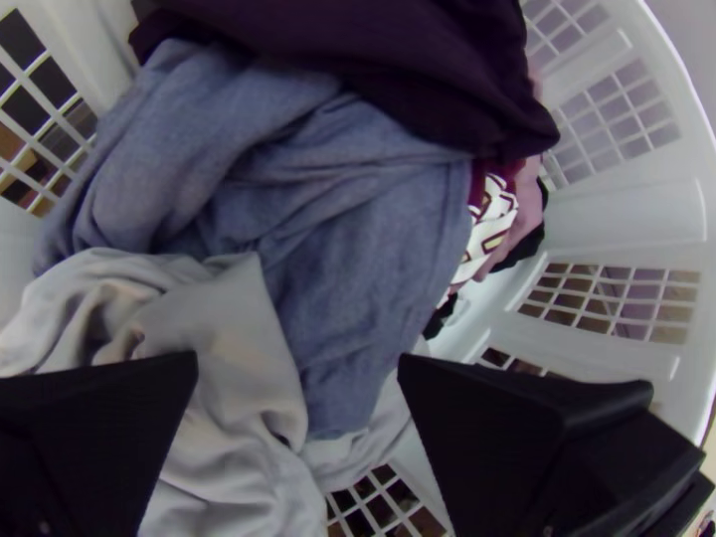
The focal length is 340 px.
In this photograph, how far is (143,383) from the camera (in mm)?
66

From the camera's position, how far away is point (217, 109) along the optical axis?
0.110 metres

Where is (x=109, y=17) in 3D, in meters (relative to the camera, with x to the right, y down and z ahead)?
(-0.110, -0.124, 0.097)

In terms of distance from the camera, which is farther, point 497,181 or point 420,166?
point 497,181

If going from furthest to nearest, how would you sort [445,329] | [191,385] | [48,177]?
[445,329] > [48,177] > [191,385]

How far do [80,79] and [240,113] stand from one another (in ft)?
0.348

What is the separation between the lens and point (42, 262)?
0.391ft

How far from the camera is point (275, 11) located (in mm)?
96

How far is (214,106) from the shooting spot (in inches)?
4.33

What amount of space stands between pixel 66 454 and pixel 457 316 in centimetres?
33.4

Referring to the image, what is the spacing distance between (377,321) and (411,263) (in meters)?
0.037

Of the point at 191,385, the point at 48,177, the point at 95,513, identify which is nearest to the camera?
the point at 95,513

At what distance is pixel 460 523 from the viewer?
0.226 feet

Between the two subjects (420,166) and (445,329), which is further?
(445,329)

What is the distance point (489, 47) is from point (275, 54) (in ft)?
0.396

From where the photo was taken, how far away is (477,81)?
0.124 m

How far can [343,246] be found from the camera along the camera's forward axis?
0.599 feet

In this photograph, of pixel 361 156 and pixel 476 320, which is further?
pixel 476 320

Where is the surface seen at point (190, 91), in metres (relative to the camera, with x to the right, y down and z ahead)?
(-0.061, -0.069, 0.108)

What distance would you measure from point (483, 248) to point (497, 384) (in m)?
0.165

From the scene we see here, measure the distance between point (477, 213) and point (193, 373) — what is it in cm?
17.8

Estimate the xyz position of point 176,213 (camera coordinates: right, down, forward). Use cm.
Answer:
(-7.5, -2.4, 12.7)

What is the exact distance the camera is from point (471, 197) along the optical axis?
0.643 feet
